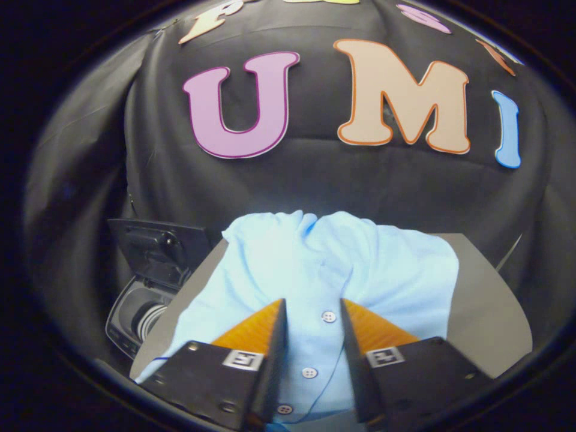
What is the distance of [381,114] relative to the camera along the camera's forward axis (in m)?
0.303

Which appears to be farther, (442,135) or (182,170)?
(182,170)

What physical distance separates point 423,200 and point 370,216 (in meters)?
0.139

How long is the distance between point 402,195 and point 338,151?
184 mm

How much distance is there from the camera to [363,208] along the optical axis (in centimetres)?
43.1

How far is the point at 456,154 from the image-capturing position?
0.950ft

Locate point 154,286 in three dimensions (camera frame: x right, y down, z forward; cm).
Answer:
(-37.4, 20.8, 41.0)

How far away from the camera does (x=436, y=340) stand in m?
0.053

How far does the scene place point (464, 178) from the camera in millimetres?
310

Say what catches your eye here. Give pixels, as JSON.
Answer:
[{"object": "washing machine", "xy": [134, 312]}, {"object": "grey table", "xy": [486, 312]}, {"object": "light blue buttoned shirt", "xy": [317, 270]}]

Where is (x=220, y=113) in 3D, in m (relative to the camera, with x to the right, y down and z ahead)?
(-0.173, -0.283, 0.394)

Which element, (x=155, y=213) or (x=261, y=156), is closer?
(x=261, y=156)

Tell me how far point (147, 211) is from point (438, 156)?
33.21 inches

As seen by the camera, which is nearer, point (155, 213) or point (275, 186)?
point (275, 186)

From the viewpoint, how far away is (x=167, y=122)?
436 millimetres

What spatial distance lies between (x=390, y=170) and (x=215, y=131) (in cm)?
42.1

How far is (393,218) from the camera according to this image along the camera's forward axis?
0.422 meters

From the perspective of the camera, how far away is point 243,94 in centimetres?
35.7
